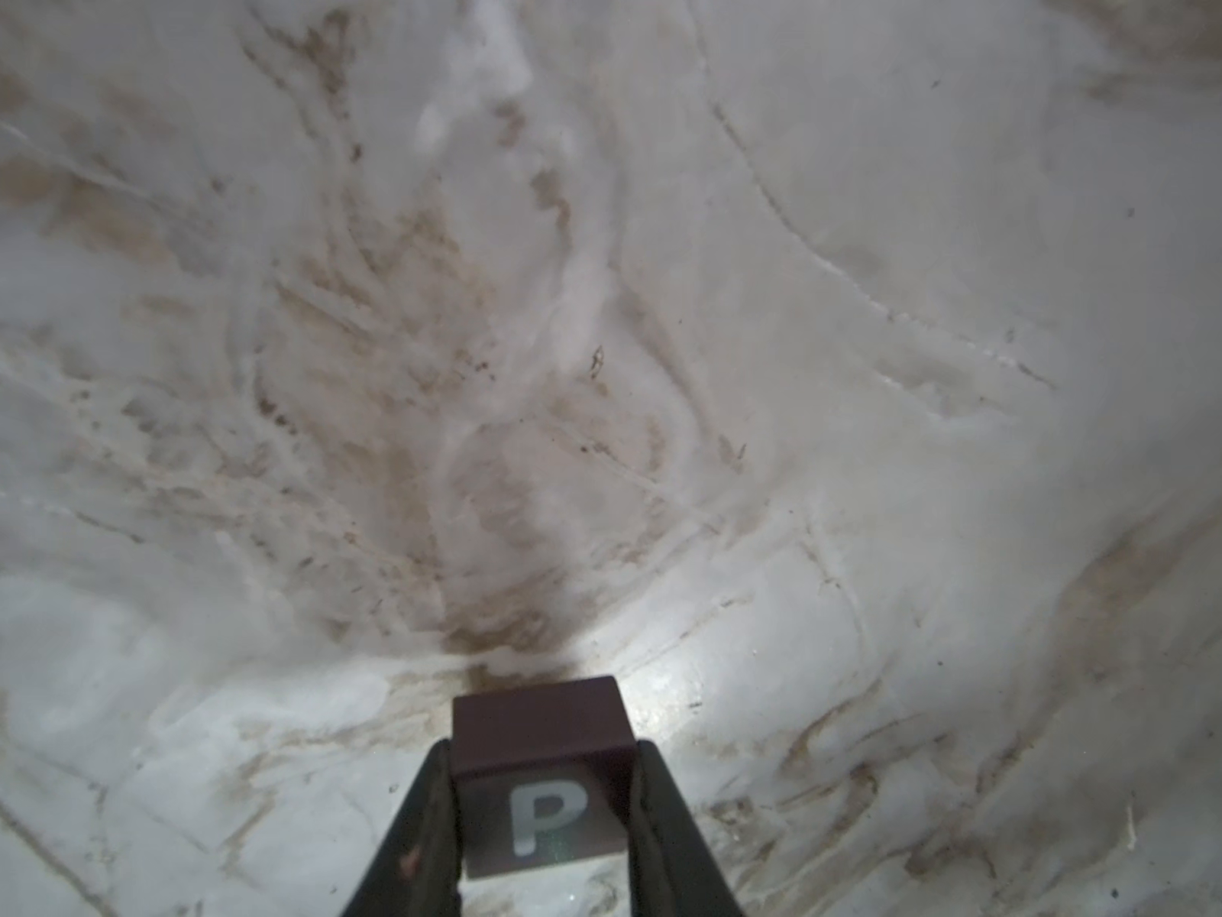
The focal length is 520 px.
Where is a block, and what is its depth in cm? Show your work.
Position in the image: (541, 743)
Edges: (456, 788), (634, 762)
Apparent size = √((634 - 456)² + (788 - 762)²) = 180 px
True size ≈ 2.9 cm
Distance = focal length × true size / apparent size = 520 × 2.9 / 180 = 8.4 cm
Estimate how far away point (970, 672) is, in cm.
13.3
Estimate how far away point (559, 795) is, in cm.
8.5
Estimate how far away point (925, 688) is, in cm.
13.2
